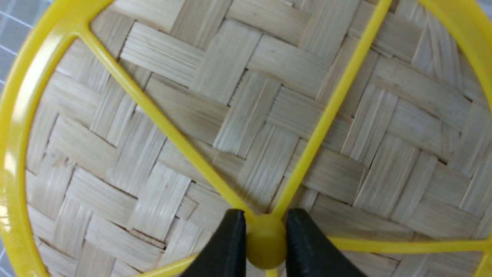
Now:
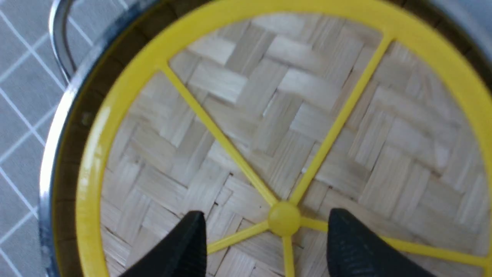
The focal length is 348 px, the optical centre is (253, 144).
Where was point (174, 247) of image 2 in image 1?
on the gripper
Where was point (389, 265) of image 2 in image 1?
on the gripper
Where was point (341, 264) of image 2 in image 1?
on the gripper
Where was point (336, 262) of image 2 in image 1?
on the gripper
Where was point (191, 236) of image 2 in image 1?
on the gripper
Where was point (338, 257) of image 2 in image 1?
on the gripper
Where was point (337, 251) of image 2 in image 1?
on the gripper
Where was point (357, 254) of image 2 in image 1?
on the gripper
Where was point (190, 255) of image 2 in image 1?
on the gripper
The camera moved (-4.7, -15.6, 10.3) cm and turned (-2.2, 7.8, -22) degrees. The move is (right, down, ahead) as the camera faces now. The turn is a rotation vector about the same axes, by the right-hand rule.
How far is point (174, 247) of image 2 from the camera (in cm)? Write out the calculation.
In image 1: it moves with the camera, so can't triangulate
Estimated depth ~ 9.0 cm
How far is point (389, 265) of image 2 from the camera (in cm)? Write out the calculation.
In image 1: it moves with the camera, so can't triangulate
Estimated depth ~ 7.9 cm
